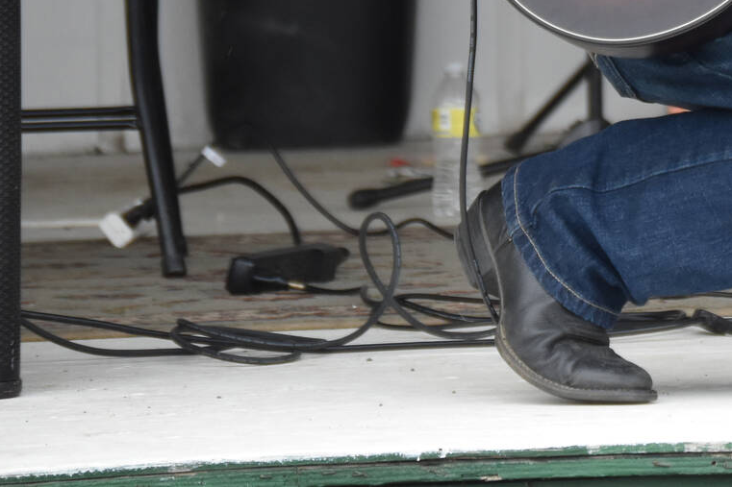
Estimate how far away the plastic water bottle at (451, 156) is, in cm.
847.6
